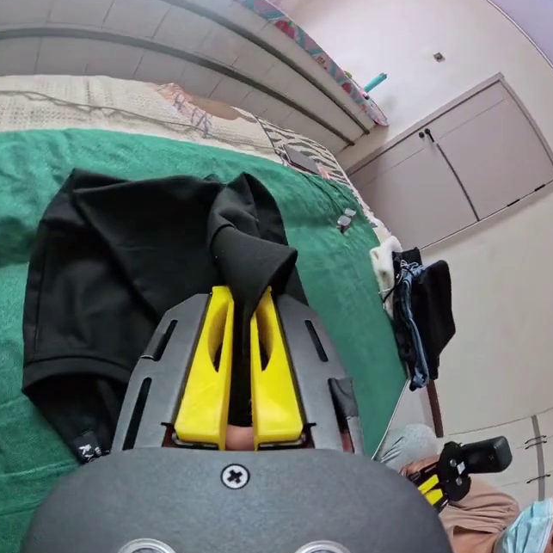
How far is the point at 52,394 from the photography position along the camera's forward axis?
5.94 inches

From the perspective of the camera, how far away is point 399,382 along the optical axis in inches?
29.28

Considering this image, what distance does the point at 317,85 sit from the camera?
4.625 feet

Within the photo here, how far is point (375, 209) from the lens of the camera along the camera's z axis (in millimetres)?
2496

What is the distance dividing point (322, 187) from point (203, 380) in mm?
846

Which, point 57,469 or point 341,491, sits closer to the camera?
point 341,491

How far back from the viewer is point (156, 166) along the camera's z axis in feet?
1.161

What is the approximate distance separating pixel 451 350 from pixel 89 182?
3016 millimetres

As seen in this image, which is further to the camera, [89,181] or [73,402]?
[89,181]

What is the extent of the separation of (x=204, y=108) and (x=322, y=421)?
2.447ft

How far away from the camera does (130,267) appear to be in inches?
10.10

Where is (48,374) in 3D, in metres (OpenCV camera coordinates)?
(-0.211, 0.090, 0.149)

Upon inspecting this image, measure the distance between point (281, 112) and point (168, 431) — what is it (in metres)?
1.967

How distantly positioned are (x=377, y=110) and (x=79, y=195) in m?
2.650

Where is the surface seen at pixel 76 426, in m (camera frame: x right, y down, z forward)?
(-0.193, 0.147, 0.155)

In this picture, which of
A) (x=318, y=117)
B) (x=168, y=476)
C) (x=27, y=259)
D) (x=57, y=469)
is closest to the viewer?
(x=168, y=476)

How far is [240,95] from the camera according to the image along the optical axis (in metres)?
1.257

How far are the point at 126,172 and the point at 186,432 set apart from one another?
0.385 meters

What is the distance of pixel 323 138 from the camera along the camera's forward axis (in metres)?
2.167

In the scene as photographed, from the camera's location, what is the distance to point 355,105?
1.783 meters

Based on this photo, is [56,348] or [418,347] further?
[418,347]

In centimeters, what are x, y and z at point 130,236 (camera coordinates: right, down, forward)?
(-18.2, -5.4, 26.8)

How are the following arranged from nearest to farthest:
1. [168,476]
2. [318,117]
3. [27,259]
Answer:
[168,476] → [27,259] → [318,117]
